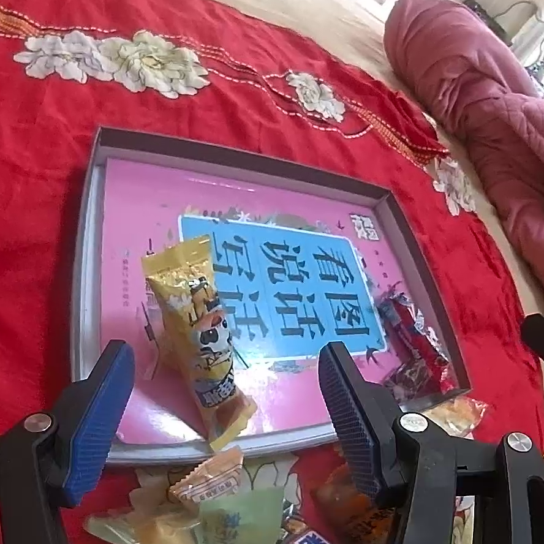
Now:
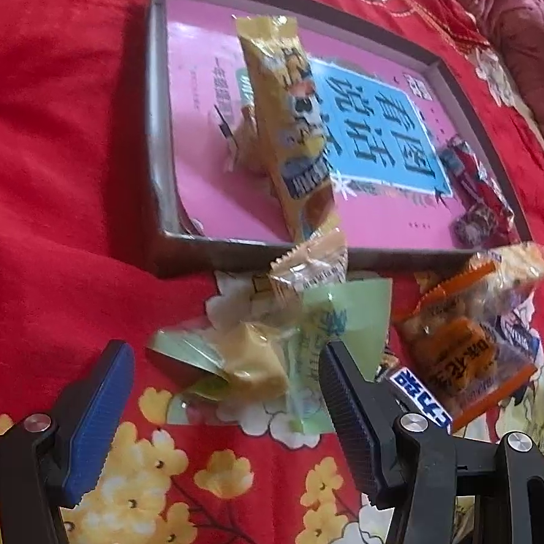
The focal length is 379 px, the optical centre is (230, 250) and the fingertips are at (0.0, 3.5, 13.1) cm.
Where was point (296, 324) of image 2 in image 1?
[198, 519]
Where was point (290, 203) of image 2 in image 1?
[202, 408]
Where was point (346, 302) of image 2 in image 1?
[238, 507]
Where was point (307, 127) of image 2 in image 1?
[212, 355]
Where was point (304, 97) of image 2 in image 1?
[209, 329]
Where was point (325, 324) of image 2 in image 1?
[221, 521]
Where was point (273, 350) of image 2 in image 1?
[178, 539]
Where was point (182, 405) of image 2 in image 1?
out of view
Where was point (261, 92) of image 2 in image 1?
[170, 325]
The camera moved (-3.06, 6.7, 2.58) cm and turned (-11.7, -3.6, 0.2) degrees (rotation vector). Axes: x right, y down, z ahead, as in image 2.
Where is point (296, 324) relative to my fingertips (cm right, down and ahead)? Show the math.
Match in image 1: (198, 519)
Lens distortion: too large to triangulate
Depth by eye: about 13.9 cm
Right of the camera = (x - centre x) * depth / focal length = (296 - 230) * 13.9 / 379 = 2.4 cm
Down from the camera = (y - centre y) * depth / focal length = (324 - 250) * 13.9 / 379 = 2.7 cm
From the fingertips = (right, down, depth) - fingertips = (2.4, 2.7, 13.9) - (0.0, 3.5, 13.1) = (2.4, -0.8, 0.8) cm
Between the fingers? maybe
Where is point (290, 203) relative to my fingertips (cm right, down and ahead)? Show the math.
Match in image 1: (202, 408)
Lens distortion: too large to triangulate
Depth by eye: about 17.8 cm
Right of the camera = (x - centre x) * depth / focal length = (290 - 230) * 17.8 / 379 = 2.8 cm
Down from the camera = (y - centre y) * depth / focal length = (203 - 250) * 17.8 / 379 = -2.2 cm
From the fingertips = (right, down, depth) - fingertips = (2.8, -2.2, 17.8) - (0.0, 3.5, 13.1) = (2.8, -5.7, 4.7) cm
Between the fingers? no
